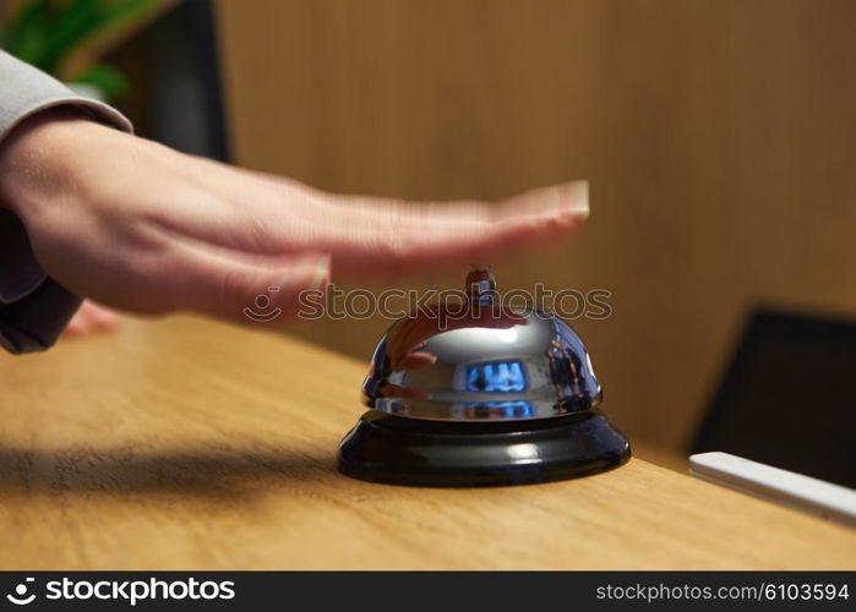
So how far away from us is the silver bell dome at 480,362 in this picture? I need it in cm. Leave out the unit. 45.0
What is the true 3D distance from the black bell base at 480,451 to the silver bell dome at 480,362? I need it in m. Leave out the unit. 0.026
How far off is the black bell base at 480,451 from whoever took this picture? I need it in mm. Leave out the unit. 446
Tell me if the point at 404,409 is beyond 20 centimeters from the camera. Yes.
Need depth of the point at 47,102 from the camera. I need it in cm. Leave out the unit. 48.6
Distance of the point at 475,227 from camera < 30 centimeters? No.
